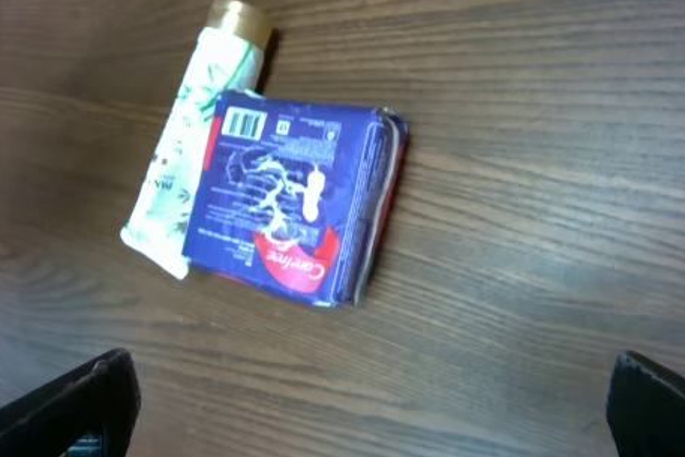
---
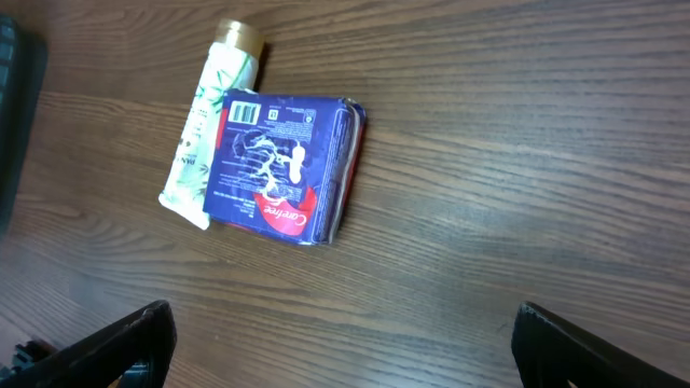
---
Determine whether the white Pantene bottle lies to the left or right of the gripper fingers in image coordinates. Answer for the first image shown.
Left.

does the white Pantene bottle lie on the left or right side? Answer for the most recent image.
Left.

